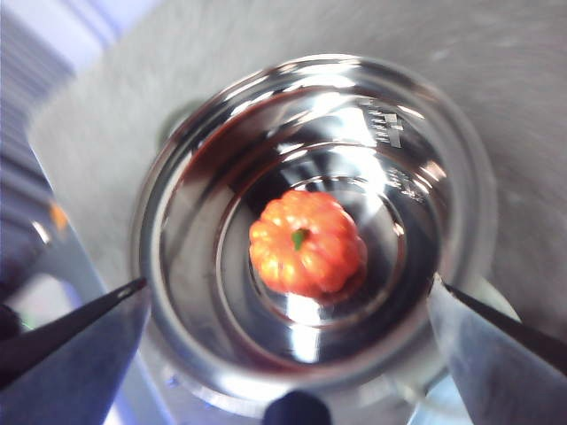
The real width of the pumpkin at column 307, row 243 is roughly 84 mm.
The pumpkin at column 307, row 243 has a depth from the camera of 268 mm.
